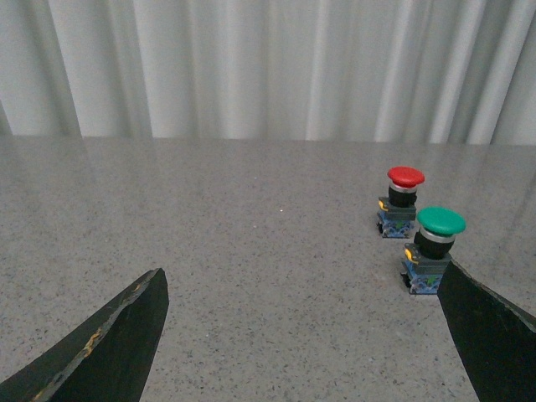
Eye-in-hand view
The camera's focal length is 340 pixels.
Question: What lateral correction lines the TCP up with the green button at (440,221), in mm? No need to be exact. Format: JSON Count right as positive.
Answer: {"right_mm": 135}

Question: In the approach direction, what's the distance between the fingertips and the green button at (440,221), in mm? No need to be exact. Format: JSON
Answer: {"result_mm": 157}

